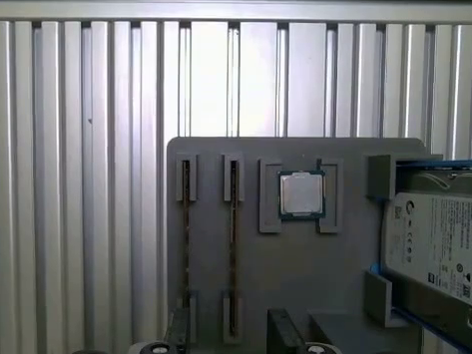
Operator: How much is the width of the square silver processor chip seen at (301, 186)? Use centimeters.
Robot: 3.3 centimeters
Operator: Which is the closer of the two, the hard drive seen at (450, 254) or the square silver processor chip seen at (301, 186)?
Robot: The hard drive
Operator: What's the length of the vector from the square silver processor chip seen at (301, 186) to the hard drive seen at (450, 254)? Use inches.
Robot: 4.3 inches
